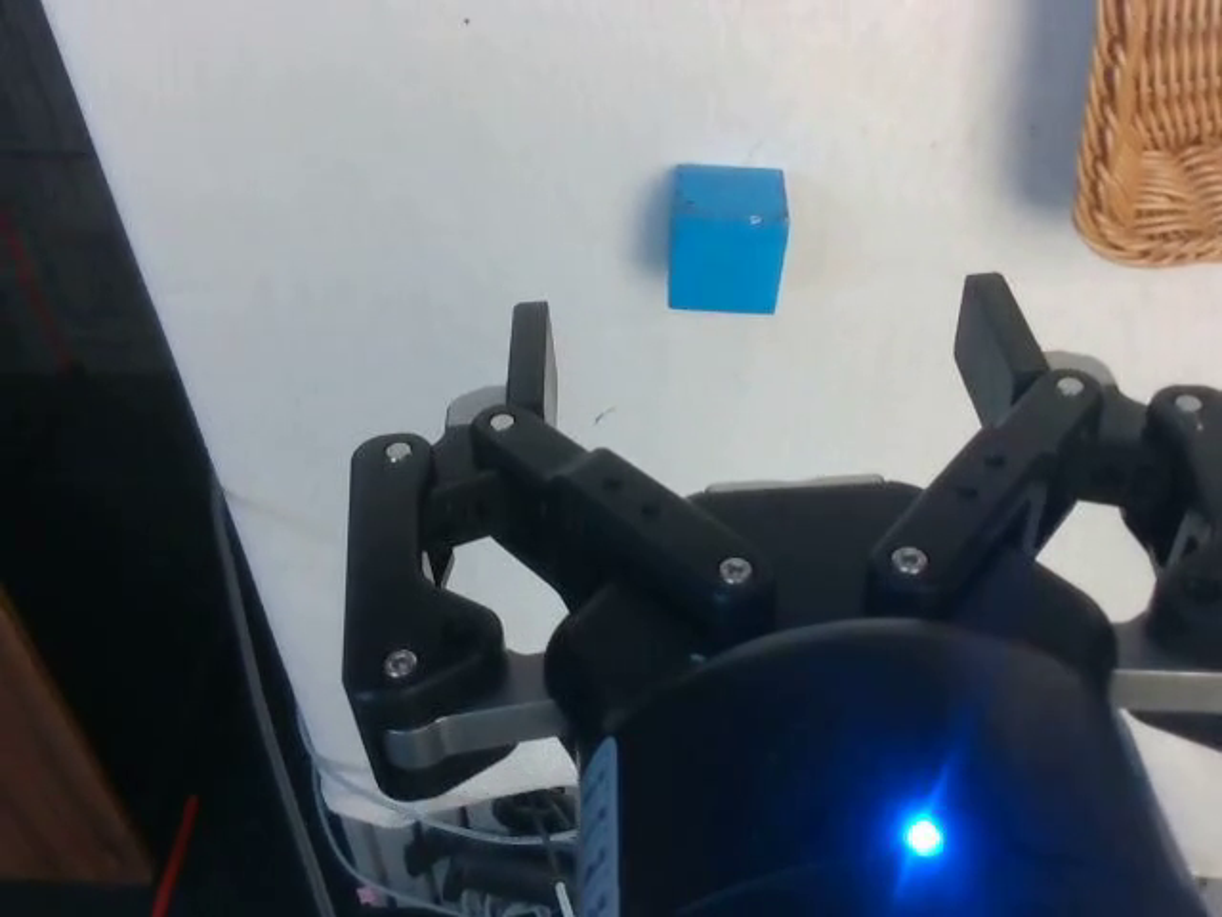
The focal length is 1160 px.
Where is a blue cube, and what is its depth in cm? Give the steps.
Location: (726, 237)
Edge pixels: (729, 167), (729, 312)
Size in pixels = 312 − 167 = 145 px
True size ≈ 6.7 cm
Depth = focal length × true size ÷ size in pixels = 1160 × 6.7 ÷ 145 = 53.6 cm
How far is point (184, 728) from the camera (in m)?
1.214
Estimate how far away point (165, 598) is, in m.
1.374
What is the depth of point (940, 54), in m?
0.504
